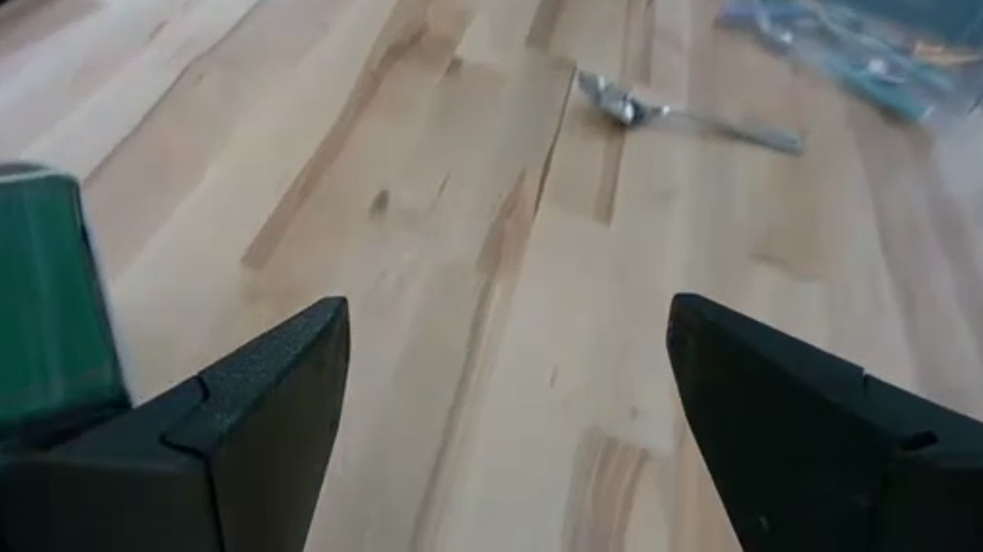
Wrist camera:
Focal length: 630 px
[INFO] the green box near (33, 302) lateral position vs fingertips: left: 11 centimetres
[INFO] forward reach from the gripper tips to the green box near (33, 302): 4 centimetres
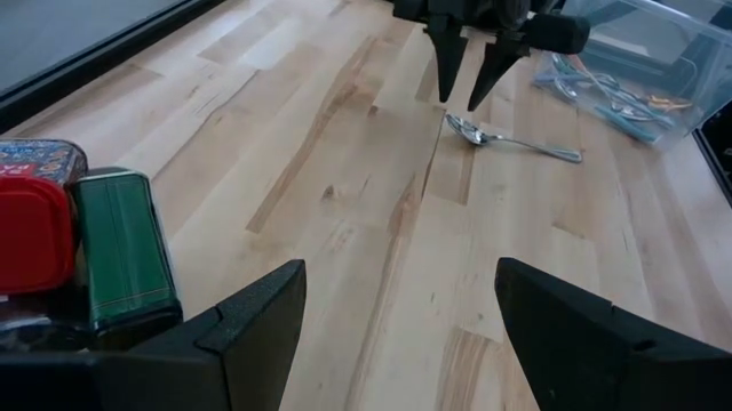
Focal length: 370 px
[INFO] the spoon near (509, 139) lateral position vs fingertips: right: 16 centimetres
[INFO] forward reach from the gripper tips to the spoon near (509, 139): 36 centimetres
